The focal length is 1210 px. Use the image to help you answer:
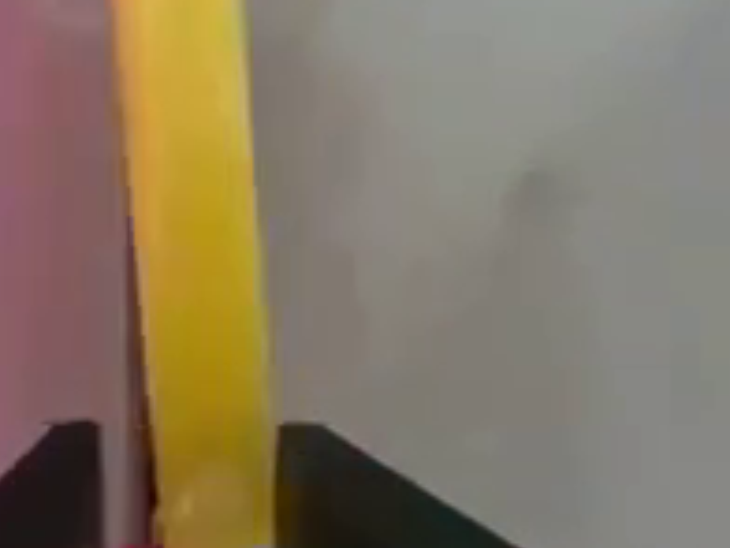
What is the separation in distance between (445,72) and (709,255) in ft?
0.112

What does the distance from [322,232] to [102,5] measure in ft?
0.107

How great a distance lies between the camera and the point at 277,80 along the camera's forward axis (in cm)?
12.5

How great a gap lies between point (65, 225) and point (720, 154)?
6.9 centimetres

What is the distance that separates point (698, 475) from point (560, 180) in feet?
0.116

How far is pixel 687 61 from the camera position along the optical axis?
13.5 cm

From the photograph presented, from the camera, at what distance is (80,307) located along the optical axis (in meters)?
0.123

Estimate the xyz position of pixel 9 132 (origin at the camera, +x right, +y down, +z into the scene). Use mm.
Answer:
(-36, -15, 120)

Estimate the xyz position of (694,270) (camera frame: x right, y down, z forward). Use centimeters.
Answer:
(3.3, 0.0, 13.8)

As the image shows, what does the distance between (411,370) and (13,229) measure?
0.044m

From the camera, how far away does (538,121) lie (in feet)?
0.434

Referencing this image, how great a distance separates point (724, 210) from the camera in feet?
0.452

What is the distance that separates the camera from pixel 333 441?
103 mm

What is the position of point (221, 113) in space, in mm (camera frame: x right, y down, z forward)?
(-13, -14, 105)

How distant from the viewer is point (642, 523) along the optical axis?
0.457ft

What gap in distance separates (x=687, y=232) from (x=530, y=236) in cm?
1.7

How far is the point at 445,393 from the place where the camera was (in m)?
0.133

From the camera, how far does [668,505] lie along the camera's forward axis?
14.0cm
